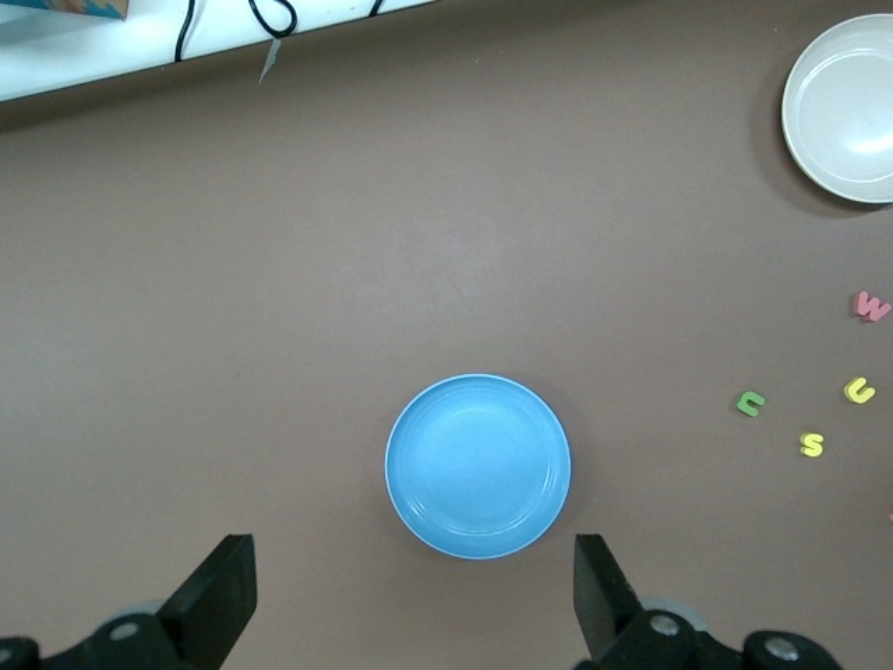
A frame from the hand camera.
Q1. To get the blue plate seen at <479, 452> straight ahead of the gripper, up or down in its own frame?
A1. down

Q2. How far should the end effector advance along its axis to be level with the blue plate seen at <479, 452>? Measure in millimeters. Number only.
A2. 420

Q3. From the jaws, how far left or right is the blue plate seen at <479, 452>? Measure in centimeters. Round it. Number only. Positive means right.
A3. 4

